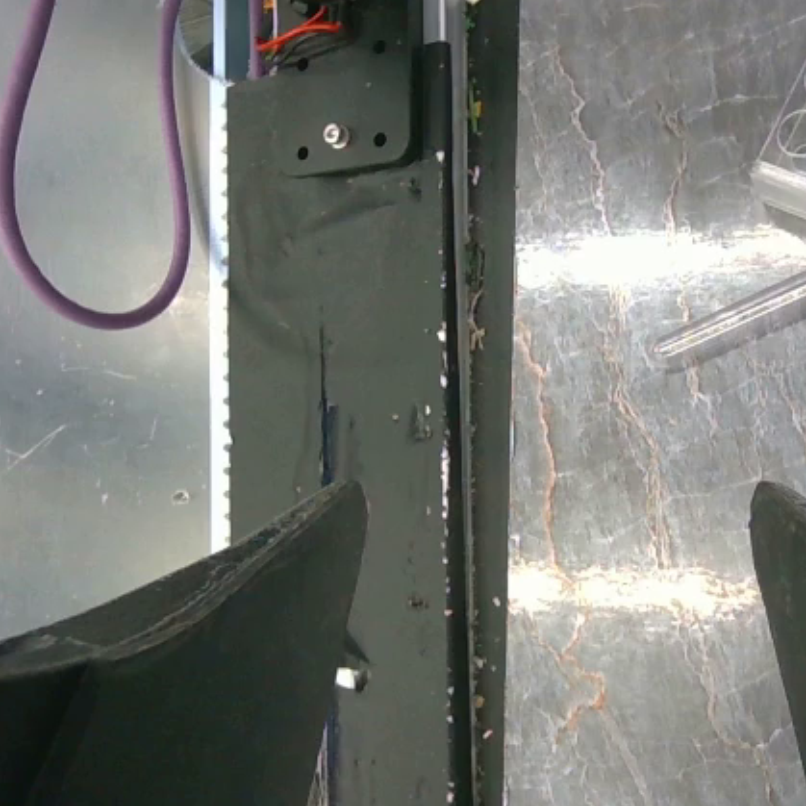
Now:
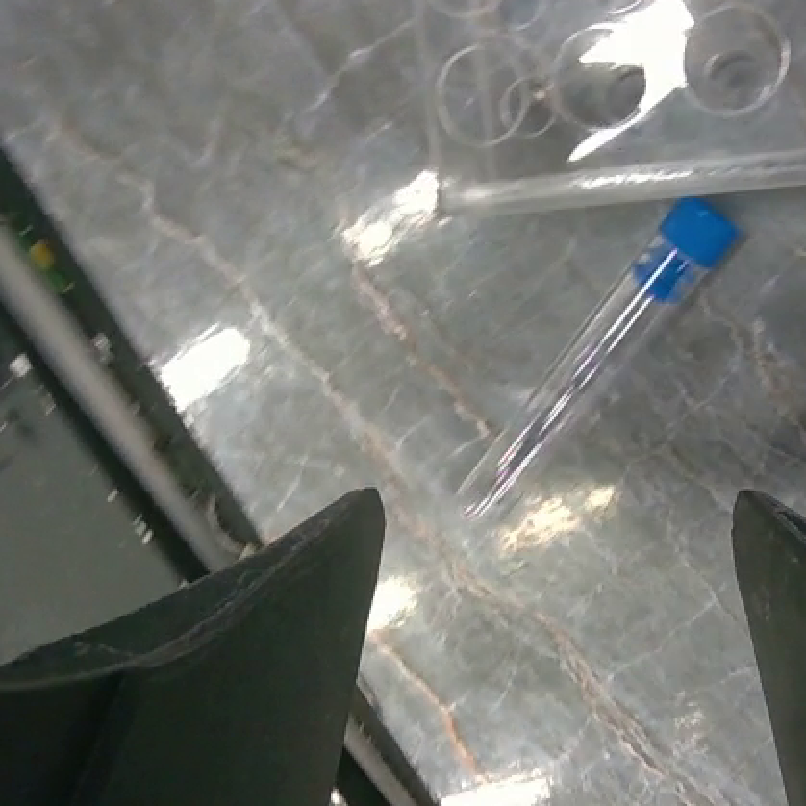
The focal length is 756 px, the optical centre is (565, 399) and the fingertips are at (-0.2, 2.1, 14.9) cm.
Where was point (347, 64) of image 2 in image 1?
[731, 99]
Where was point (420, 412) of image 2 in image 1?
[655, 291]
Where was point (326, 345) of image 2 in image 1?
[626, 231]
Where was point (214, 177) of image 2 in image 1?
[623, 116]
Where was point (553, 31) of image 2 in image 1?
out of view
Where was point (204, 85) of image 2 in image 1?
[649, 71]
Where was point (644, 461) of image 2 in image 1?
[765, 377]
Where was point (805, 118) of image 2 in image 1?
out of view
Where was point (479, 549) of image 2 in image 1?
[640, 384]
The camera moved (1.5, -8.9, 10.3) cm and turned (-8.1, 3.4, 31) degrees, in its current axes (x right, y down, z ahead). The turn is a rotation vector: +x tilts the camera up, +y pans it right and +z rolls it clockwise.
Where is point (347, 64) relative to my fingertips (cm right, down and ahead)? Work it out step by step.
Match in image 1: (731, 99)
Lens distortion: small
With the camera's turn undone = (731, 99) rotated by (8.1, -3.4, -31) degrees = (478, -61)
Disparity in x = 478 − 347 = 131 px
Pixels from centre = 478 − 565 = -87 px
Depth = (focal length × move right − pixels from centre × move ahead) / disparity = (756 × 1.5 − (-87) × 10.3) / 131 = (1134 − (-896.1)) / 131 = 2030.1 / 131 = 15.5 cm
Right of the camera = (x − centre x) × depth / focal length = (347 − 565) × 15.5 / 756 = -4.5 cm
Down from the camera = (y − centre y) × depth / focal length = (64 − 399) × 15.5 / 756 = -6.9 cm
Offset = (right, down, depth) − fingertips = (-4.5, -6.9, 15.5) − (-0.2, 2.1, 14.9) = (-4.3, -9.0, 0.6) cm
Would the fingertips close on that exact spot? no
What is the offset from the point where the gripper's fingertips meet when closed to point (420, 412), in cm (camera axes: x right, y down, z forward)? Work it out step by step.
Match in image 1: (655, 291)
Lens distortion: small
With the camera's turn undone = (655, 291) rotated by (8.1, -3.4, -31) degrees = (515, 164)
Disparity in y = 164 − 412 = -248 px
Pixels from centre = 164 − 399 = -235 px
Depth = (focal length × move down − pixels from centre × move ahead) / disparity = (756 × (-8.9) − (-235) × 10.3) / (-248) = (-6728.4 − (-2420.5)) / (-248) = -4307.9 / (-248) = 17.4 cm
Right of the camera = (x − centre x) × depth / focal length = (420 − 565) × 17.4 / 756 = -3.3 cm
Down from the camera = (y − centre y) × depth / focal length = (412 − 399) × 17.4 / 756 = 0.3 cm
Offset = (right, down, depth) − fingertips = (-3.3, 0.3, 17.4) − (-0.2, 2.1, 14.9) = (-3.1, -1.8, 2.5) cm
Would the fingertips close on that exact spot? no
